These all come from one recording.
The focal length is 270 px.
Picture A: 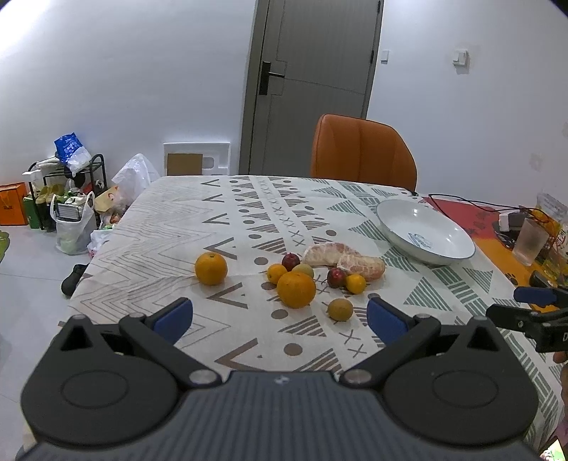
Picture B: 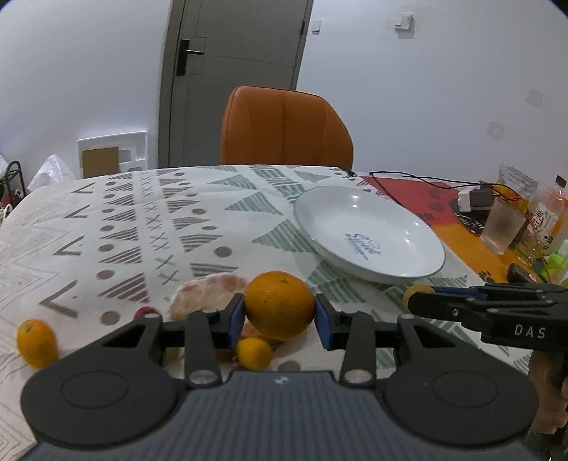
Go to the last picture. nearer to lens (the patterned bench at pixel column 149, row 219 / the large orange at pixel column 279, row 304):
the large orange
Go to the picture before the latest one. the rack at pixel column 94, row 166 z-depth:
1427 mm
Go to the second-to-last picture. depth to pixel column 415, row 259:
397 mm
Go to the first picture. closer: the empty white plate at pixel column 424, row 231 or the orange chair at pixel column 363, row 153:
the empty white plate
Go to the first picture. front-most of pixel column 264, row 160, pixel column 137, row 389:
pixel column 137, row 389
